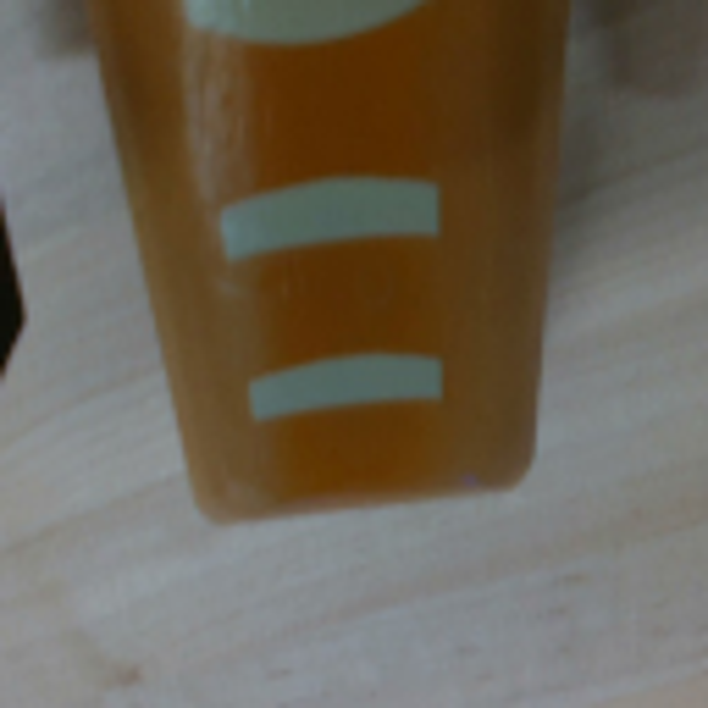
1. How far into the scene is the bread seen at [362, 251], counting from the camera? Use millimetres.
About 68 millimetres
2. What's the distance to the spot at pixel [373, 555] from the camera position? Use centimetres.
About 12.6 centimetres
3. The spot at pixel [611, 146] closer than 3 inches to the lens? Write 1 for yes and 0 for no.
0
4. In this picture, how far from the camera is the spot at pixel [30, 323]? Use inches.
About 4.0 inches
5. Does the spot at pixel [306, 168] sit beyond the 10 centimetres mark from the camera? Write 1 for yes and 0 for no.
0
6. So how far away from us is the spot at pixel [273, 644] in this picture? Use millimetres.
About 137 millimetres
